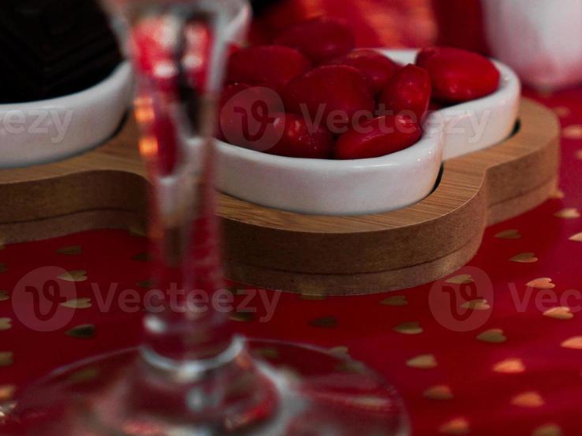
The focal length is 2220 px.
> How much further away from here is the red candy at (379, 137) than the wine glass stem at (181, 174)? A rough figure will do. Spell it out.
Seven centimetres
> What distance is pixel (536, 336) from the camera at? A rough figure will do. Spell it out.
Forty-two centimetres
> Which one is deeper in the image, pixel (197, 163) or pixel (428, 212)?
Pixel (428, 212)
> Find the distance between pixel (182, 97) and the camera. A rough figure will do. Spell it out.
Thirty-six centimetres
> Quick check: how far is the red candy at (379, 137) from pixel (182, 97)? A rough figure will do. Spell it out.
Eight centimetres
